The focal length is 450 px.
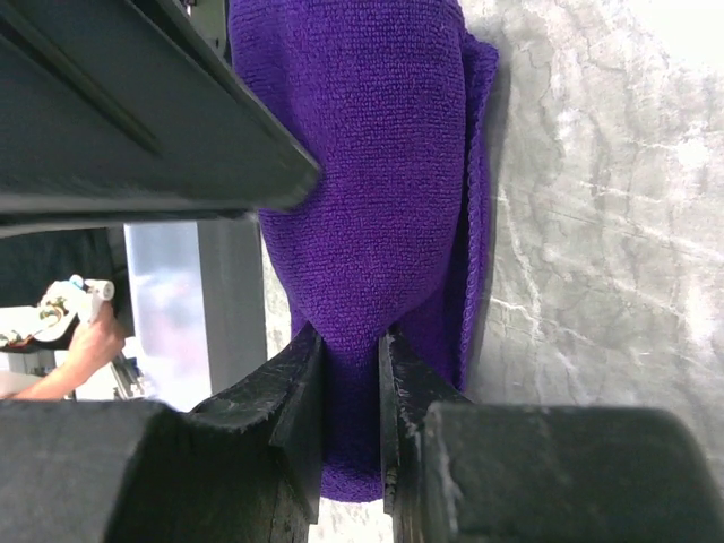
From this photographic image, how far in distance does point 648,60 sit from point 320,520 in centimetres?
11.9

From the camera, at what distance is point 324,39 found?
0.337 feet

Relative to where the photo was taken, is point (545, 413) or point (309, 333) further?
point (309, 333)

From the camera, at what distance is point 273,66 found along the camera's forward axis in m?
0.11

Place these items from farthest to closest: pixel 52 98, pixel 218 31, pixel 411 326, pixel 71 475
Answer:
pixel 218 31
pixel 411 326
pixel 52 98
pixel 71 475

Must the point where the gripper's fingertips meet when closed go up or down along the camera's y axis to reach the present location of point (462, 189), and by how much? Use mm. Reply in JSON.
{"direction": "up", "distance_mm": 43}

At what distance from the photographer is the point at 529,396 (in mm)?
136

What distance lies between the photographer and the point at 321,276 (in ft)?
0.38

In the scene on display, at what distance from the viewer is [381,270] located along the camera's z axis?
11.7 centimetres

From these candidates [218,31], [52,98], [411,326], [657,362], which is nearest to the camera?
[52,98]

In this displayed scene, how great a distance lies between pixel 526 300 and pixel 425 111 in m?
0.06

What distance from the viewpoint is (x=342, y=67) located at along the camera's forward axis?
0.10 meters

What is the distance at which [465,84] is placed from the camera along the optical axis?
0.13m

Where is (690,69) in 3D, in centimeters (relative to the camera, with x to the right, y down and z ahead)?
(6.9, -4.3, 9.5)

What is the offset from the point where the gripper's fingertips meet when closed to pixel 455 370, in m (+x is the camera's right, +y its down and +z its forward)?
(0.034, 0.016, 0.001)

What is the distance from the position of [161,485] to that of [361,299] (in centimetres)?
8.7

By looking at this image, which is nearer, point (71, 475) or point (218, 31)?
point (71, 475)

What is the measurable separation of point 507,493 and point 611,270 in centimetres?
9.9

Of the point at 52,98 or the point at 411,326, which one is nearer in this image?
the point at 52,98

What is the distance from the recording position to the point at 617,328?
0.11 metres

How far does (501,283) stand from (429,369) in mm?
56

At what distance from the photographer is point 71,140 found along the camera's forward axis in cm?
8.0

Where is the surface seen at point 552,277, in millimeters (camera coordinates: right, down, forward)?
(52, 2, 126)

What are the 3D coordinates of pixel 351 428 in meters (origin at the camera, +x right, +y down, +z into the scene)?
(-0.002, 0.015, 0.041)

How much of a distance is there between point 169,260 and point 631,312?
1.561ft

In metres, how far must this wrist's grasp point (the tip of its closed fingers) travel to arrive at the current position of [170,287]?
0.41

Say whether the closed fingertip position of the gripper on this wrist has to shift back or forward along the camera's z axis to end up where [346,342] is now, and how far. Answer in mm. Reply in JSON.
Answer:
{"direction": "back", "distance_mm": 33}
